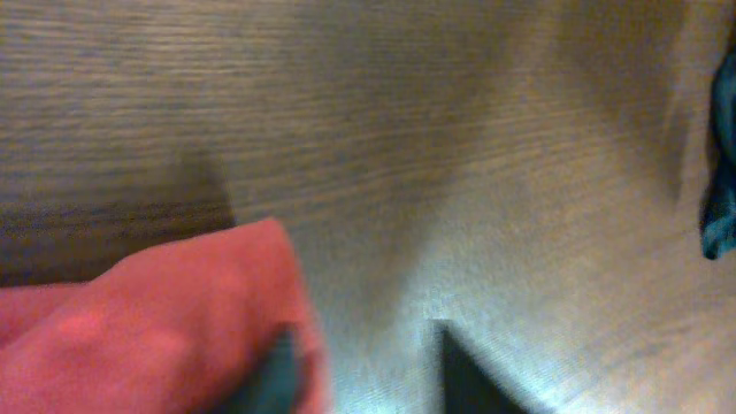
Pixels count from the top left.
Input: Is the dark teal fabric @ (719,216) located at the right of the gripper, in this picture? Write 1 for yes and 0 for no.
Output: 1
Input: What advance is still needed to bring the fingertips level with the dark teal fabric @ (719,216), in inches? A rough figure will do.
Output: The dark teal fabric @ (719,216) lies ahead of the gripper tips, along the gripper axis, by 9 in.
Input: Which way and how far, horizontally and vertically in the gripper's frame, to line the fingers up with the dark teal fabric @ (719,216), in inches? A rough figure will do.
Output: The alignment correction needed for the dark teal fabric @ (719,216) in the tool frame is 12 in right and 3 in down.
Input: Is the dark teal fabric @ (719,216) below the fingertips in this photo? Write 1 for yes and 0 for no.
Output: 0.
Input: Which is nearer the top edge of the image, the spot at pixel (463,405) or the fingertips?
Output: The fingertips are nearer the top of the image than the spot at pixel (463,405).
